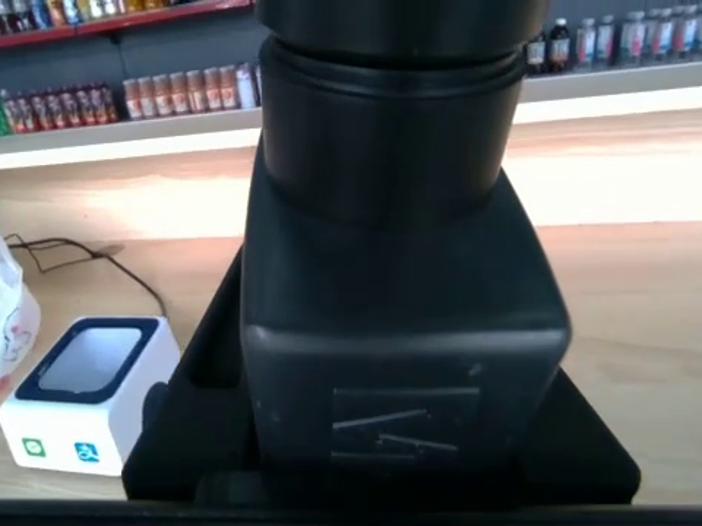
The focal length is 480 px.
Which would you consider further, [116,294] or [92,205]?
[92,205]

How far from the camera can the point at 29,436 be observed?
0.326 metres

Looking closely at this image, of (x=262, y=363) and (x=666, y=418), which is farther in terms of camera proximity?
(x=666, y=418)

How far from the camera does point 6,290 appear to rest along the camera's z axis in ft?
1.637

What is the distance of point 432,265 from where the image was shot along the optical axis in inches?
2.36

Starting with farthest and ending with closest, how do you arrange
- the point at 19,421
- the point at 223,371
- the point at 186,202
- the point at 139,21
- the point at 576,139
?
the point at 139,21, the point at 186,202, the point at 576,139, the point at 19,421, the point at 223,371

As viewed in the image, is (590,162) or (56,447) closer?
(56,447)

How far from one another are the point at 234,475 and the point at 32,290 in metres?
0.695

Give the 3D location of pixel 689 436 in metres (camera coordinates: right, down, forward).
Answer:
(0.225, 0.116, 0.334)

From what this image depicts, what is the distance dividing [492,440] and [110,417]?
31.8cm

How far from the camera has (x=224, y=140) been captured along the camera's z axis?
525 millimetres

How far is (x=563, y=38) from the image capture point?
1769mm

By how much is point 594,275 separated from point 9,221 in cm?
84.8

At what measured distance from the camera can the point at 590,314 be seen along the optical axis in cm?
45.4

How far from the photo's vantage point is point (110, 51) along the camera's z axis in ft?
6.979

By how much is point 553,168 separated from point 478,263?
56.4 centimetres

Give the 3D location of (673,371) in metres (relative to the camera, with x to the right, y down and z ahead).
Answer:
(0.247, 0.084, 0.385)

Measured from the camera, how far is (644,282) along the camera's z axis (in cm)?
48.8

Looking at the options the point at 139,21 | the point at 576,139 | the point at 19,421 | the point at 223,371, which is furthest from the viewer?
the point at 139,21

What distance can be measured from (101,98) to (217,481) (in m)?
2.351

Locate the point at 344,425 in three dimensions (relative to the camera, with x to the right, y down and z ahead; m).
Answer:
(-0.001, 0.021, 0.061)

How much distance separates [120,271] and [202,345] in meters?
0.626

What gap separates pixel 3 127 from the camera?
2039 millimetres
